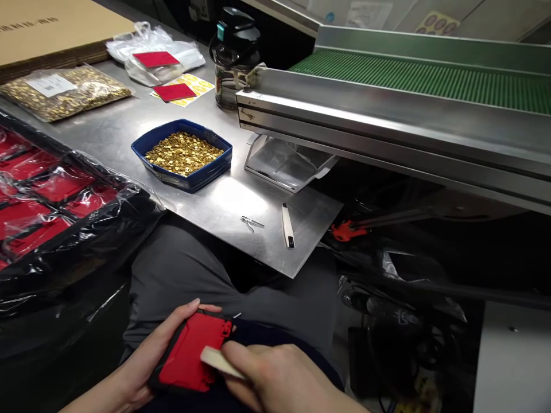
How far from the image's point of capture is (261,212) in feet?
1.401

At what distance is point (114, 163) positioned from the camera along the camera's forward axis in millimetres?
372

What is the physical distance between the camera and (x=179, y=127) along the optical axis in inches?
15.10

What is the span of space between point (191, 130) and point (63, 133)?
1.006ft

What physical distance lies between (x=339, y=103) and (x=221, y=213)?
343 mm

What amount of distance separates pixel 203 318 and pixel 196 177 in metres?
0.315

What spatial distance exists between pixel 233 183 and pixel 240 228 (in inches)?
6.13

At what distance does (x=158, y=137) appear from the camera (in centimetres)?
36.3

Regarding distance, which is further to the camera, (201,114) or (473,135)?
(201,114)

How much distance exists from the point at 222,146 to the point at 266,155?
12.7 cm

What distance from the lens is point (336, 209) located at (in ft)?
1.624

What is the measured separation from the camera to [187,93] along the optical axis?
0.500 m

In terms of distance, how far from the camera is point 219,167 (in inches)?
15.55

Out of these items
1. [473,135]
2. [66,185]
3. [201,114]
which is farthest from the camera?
[201,114]

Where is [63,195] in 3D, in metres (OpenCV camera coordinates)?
(-0.399, -0.028, 0.292)

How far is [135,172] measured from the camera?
0.381 metres

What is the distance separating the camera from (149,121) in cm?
44.1

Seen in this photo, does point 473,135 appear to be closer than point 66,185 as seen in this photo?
Yes

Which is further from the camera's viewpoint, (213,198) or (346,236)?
(346,236)

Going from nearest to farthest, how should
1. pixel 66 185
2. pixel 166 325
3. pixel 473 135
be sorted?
1. pixel 166 325
2. pixel 473 135
3. pixel 66 185

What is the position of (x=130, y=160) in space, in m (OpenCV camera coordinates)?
(-0.342, -0.145, 0.383)

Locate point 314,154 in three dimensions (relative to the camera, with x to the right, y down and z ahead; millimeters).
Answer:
(106, -192, 505)

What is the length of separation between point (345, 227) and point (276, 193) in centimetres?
24.4
